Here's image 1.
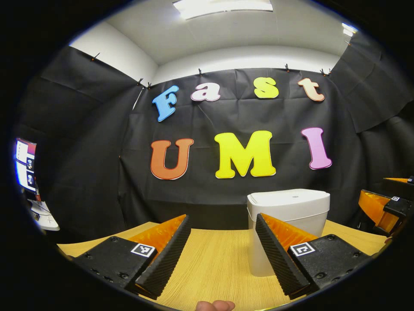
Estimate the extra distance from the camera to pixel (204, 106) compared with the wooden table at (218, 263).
around 52.8 cm
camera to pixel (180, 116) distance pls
around 85.4 cm
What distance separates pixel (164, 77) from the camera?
around 125.3 cm
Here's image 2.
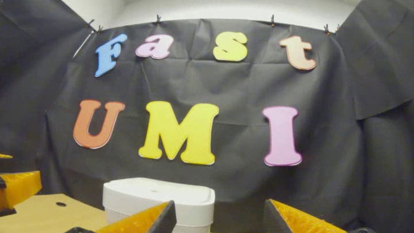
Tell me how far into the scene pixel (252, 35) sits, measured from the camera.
around 101.6 cm
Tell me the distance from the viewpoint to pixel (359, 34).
around 60.0 cm
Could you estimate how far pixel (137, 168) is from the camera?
around 77.3 cm
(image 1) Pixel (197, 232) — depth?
around 58.9 cm
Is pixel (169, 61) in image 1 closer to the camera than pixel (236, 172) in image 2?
no
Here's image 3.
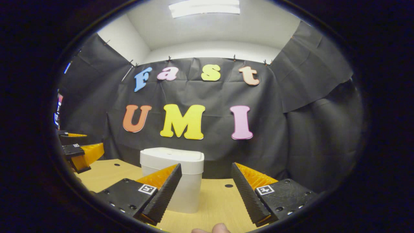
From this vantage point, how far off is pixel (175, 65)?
around 102.9 cm
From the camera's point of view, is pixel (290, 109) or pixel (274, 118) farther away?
pixel (274, 118)
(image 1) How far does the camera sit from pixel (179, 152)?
around 77.4 cm
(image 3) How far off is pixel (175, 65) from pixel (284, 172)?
around 171.4 cm
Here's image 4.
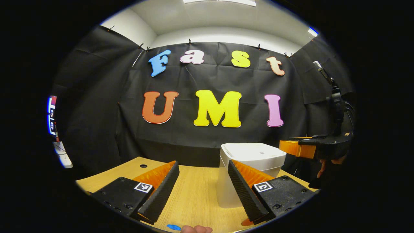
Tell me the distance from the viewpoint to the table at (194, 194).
around 32.4 cm
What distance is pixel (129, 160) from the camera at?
around 63.0 cm
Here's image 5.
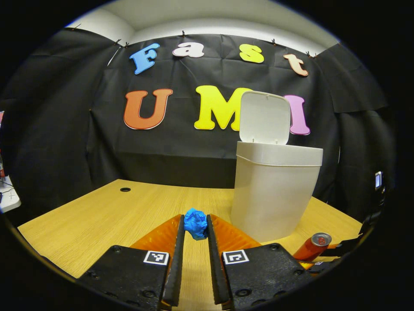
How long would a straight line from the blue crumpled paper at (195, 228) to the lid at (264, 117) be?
around 38.0 cm
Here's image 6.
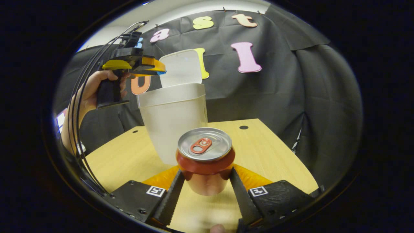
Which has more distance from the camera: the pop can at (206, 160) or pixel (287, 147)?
pixel (287, 147)
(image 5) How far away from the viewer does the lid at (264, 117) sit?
around 37.6 cm
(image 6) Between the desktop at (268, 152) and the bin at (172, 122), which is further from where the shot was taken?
the desktop
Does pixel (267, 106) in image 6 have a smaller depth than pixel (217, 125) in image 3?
yes
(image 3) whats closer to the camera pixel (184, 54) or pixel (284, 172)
pixel (284, 172)
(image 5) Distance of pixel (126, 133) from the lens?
around 63.3 cm
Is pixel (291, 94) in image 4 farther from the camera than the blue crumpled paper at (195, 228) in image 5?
yes
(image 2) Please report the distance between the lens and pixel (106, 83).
around 98.2 cm
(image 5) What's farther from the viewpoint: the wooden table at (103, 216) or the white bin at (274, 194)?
the wooden table
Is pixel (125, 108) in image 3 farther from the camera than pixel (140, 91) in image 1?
no
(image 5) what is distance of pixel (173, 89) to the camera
around 63.9 cm
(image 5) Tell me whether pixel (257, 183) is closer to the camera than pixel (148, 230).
yes
